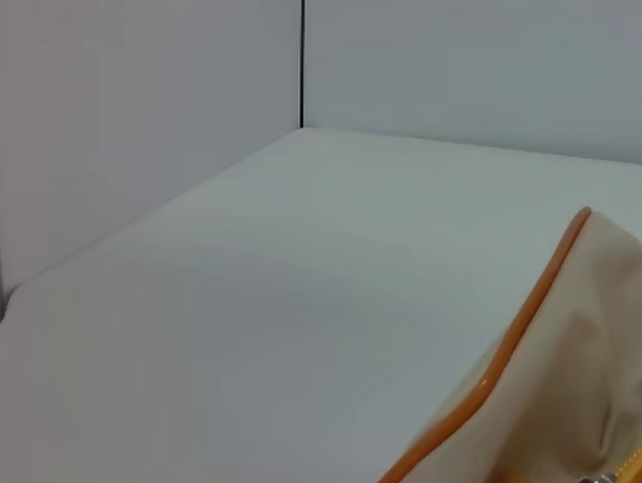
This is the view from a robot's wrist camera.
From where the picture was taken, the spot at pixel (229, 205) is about 27.1 in away.
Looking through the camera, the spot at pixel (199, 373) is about 18.5 in away.
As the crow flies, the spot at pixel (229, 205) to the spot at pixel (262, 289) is 5.6 in.
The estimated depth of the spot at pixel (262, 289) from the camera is 22.0 in.
